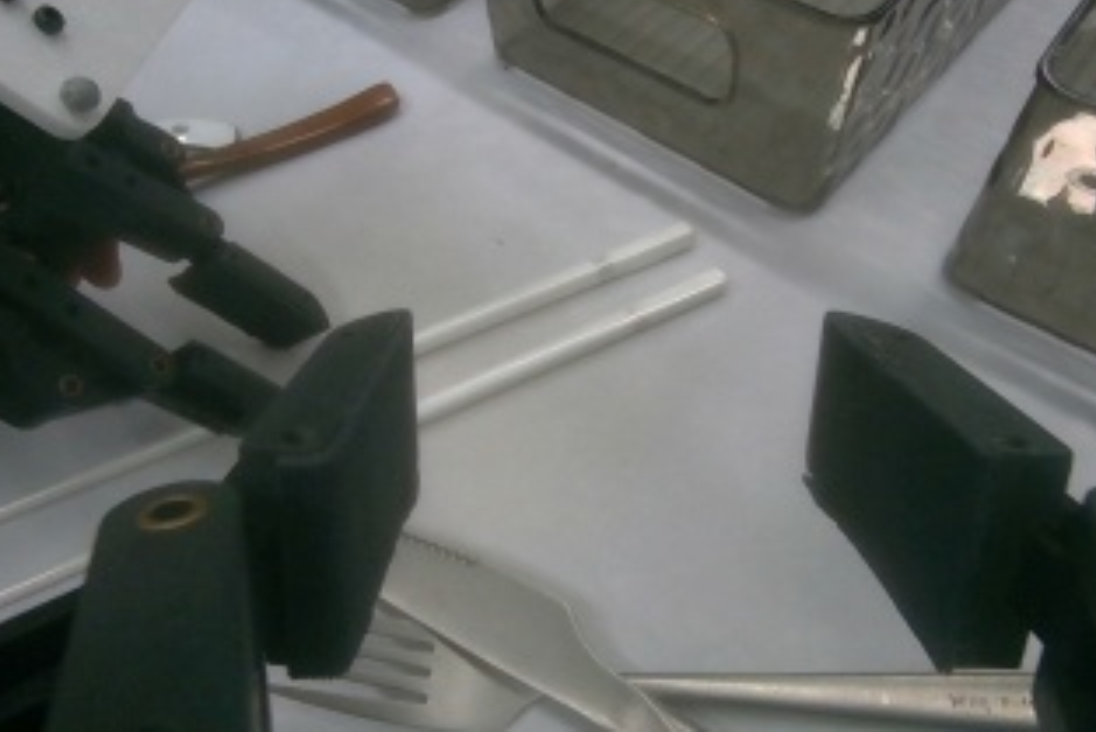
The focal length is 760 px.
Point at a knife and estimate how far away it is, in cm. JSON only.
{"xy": [488, 614], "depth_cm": 18.4}
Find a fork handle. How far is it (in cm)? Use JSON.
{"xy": [852, 691], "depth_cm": 17.2}
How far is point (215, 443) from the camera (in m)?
0.227
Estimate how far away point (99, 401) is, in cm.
17.8
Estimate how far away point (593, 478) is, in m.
0.211
